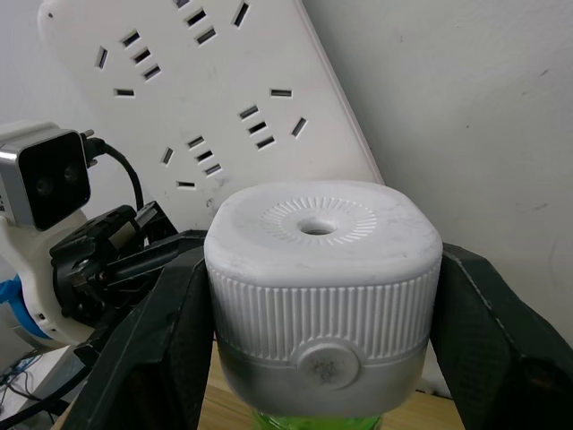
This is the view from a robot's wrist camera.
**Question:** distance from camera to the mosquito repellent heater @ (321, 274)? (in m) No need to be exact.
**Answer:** 0.07

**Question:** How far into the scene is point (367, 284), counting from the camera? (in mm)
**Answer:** 68

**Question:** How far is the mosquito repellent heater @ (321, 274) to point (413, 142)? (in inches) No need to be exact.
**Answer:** 6

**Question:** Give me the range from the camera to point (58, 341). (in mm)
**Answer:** 196

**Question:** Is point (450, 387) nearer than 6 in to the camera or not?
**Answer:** Yes.

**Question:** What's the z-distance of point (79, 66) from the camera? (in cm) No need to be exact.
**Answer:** 13

